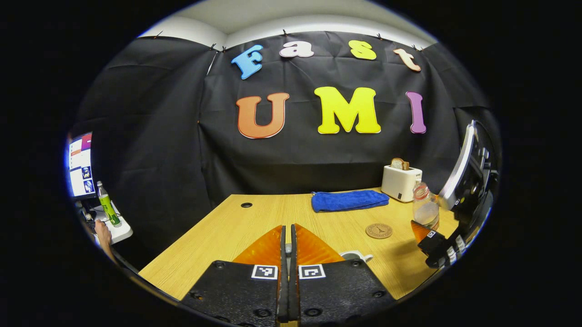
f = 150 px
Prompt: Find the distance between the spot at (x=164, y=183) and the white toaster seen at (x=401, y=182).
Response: Approximately 45.1 inches.

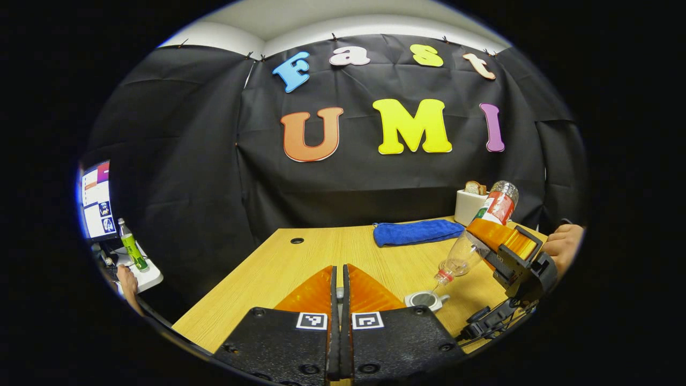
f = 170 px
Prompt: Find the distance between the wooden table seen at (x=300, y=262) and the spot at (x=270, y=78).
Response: Approximately 44.4 inches.

